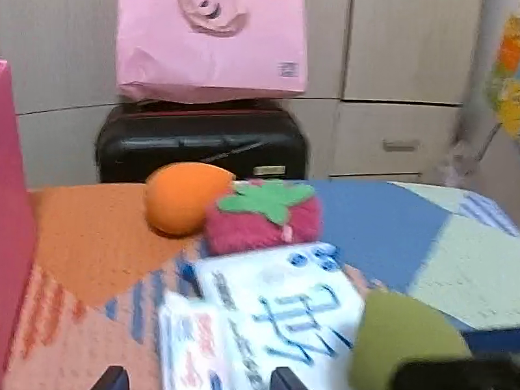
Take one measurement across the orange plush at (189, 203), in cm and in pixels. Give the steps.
Actual size ~ 4.1 cm
Endpoints: (189, 162), (189, 234)
Size in pixels = 234 - 162 = 72 px
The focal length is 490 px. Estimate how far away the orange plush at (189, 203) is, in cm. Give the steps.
Depth = focal length * actual size / size in pixels = 490 * 4.1 / 72 = 27.9 cm
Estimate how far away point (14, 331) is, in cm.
22.3
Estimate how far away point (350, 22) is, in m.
0.870
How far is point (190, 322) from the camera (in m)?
0.172
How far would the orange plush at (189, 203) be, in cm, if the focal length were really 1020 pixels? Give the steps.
Depth = focal length * actual size / size in pixels = 1020 * 4.1 / 72 = 58.1 cm
